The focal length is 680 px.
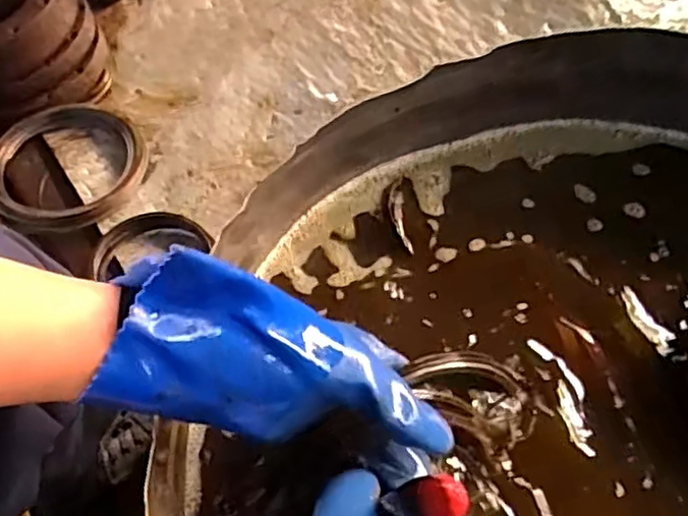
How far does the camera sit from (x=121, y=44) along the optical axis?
3.391ft

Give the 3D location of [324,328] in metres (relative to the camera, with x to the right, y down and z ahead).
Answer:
(-0.011, 0.038, 0.370)

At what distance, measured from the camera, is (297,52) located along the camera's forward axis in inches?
42.63

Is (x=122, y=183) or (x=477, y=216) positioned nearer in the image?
(x=477, y=216)

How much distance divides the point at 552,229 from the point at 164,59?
0.699m

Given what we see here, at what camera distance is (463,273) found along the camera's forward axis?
0.524 meters

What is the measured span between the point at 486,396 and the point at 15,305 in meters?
0.306

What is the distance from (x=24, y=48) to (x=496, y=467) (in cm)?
78.4

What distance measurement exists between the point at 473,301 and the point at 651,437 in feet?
0.462

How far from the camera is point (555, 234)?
54.2 centimetres

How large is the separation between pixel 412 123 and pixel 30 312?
13.23 inches

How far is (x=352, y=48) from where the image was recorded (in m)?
1.113

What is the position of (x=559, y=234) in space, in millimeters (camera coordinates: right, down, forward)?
(161, -17, 541)

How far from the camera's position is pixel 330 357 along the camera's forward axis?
1.195 ft

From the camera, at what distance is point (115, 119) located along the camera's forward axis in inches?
36.44

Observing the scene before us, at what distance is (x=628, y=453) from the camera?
0.458 metres

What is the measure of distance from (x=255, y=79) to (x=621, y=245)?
650 millimetres

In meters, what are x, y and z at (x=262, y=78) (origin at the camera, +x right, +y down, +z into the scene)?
(-0.126, -0.272, 1.033)

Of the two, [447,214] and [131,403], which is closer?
[131,403]

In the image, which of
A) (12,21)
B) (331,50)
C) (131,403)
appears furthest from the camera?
(331,50)

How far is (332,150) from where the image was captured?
50.9 cm

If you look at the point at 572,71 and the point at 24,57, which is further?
the point at 24,57

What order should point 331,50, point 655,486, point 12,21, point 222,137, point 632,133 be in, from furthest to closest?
point 331,50
point 222,137
point 12,21
point 632,133
point 655,486
